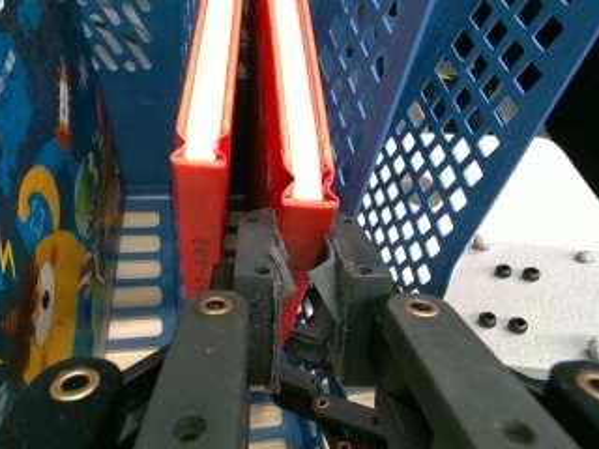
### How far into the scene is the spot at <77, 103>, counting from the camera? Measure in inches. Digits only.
8.1

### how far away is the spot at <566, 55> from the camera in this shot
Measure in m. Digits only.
0.194

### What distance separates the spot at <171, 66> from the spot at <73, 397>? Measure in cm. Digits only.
23.7

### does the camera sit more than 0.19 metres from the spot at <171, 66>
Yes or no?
yes

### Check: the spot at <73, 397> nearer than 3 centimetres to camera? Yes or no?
no

